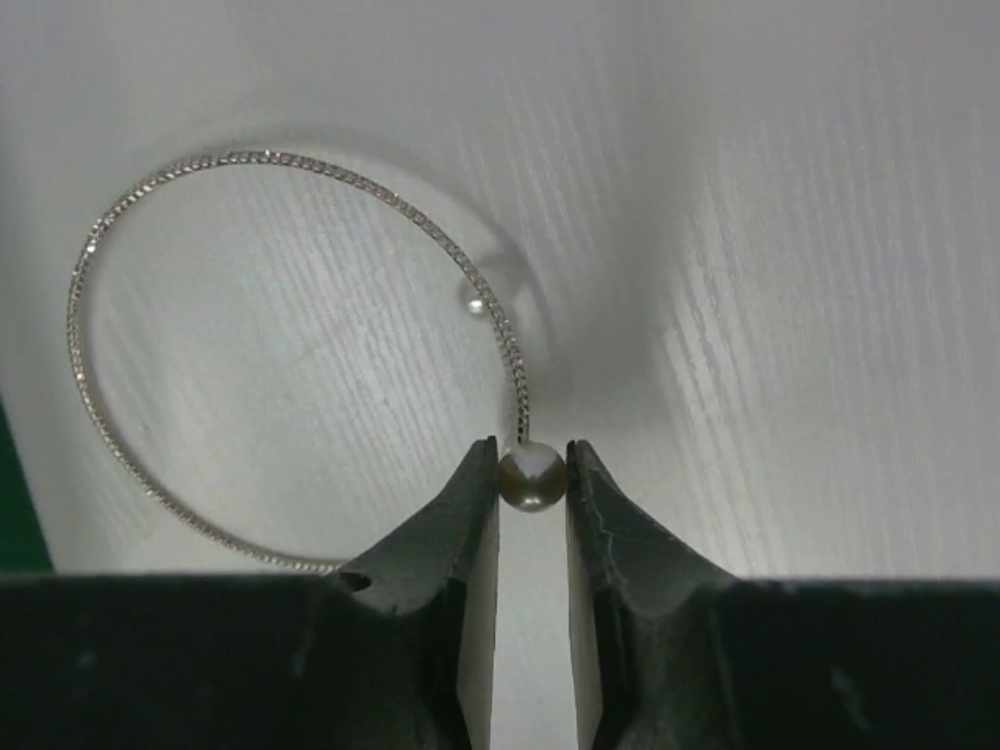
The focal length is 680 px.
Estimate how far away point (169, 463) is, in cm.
17.3
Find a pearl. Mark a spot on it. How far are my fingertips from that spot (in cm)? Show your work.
Where the fingertips would meet: at (533, 453), depth ≈ 15.0 cm
Pearl: at (532, 467), depth ≈ 13.1 cm
Forward = object depth − fingertip depth = 13.1 − 15.0 = -1.9 cm
Right of the fingertips ≈ 0.0 cm
Down from the fingertips ≈ 0.1 cm
Total distance = √(forward² + right² + down²) = √((-1.9)² + 0.0² + 0.1²) = 1.9 cm
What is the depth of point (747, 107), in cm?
13.0
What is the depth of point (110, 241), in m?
0.150
